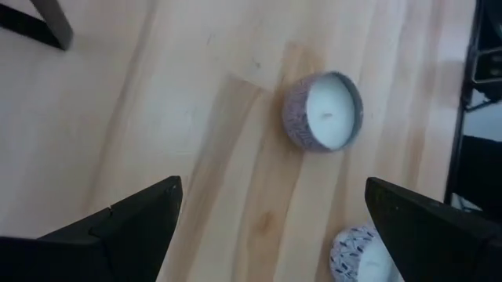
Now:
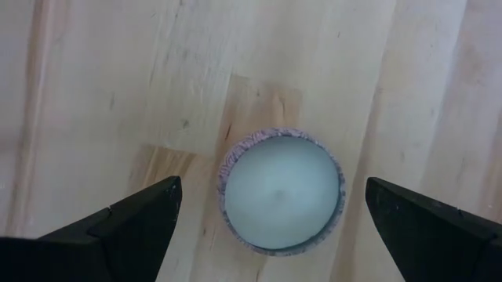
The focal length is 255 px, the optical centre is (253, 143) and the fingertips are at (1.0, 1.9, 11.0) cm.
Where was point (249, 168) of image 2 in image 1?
[315, 95]
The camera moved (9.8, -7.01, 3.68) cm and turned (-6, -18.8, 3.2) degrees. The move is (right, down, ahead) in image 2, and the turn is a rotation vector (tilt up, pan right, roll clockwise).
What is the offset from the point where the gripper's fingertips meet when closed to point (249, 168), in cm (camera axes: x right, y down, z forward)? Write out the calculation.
Match in image 1: (315, 95)
Lens distortion: small
Corrected for the turn = (315, 95) rotated by (6, 18.8, -3.2) degrees = (414, 50)
Shift in x = 414 - 249 = 165 px
Pixels from centre = 414 - 253 = 161 px
Depth = (focal length * move right - pixels from centre * move ahead) / shift = (255 * 9.8 - 161 * 3.68) / 165 = (2499 - 592.48) / 165 = 1906.52 / 165 = 11.6 cm
Right of the camera = (x - centre x) * depth / focal length = (249 - 253) * 11.6 / 255 = -0.2 cm
Down from the camera = (y - centre y) * depth / focal length = (168 - 143) * 11.6 / 255 = 1.1 cm
Offset = (right, down, depth) - fingertips = (-0.2, 1.1, 11.6) - (1.0, 1.9, 11.0) = (-1.2, -0.8, 0.6) cm
Is that point where the fingertips would close? maybe
